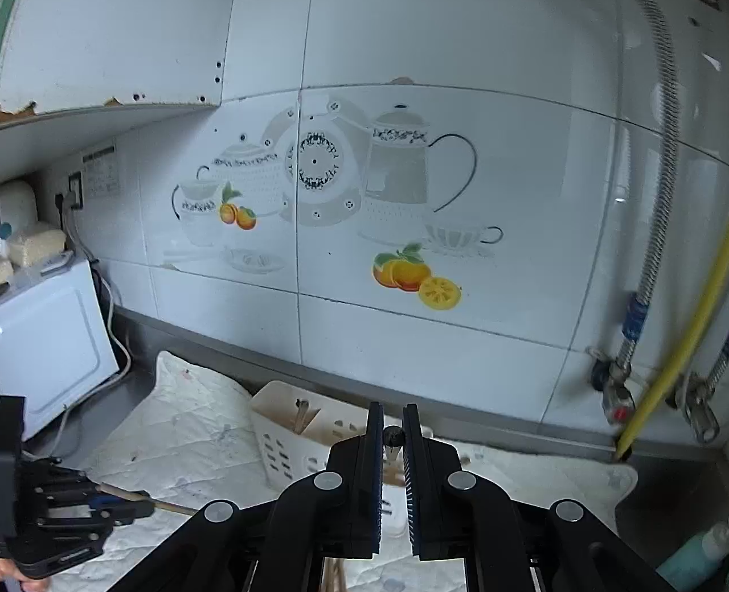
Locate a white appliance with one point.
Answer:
(42,349)

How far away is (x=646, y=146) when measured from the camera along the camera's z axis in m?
0.23

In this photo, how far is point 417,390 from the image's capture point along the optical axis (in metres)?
0.43

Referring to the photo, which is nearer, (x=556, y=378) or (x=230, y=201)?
(x=556, y=378)

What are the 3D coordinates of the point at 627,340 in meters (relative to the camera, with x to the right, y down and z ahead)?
(0.259, 0.038, 0.273)

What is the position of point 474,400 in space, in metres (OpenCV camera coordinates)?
(0.135, 0.127, 0.401)

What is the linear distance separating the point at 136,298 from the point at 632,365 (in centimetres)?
81.7

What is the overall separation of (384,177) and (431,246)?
86 mm

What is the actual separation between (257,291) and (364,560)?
0.37 meters

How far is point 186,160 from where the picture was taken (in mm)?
432

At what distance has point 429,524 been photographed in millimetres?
63

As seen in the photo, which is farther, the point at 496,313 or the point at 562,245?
the point at 496,313

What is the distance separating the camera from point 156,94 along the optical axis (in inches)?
11.30

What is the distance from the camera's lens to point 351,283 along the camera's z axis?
0.41 meters

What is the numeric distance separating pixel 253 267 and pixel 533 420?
413mm

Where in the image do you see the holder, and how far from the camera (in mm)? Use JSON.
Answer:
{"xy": [287, 434], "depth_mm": 328}

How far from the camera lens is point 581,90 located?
241 mm

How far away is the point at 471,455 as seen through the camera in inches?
15.20

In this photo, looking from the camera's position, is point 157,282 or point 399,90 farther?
point 157,282

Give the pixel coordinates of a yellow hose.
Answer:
(720, 258)
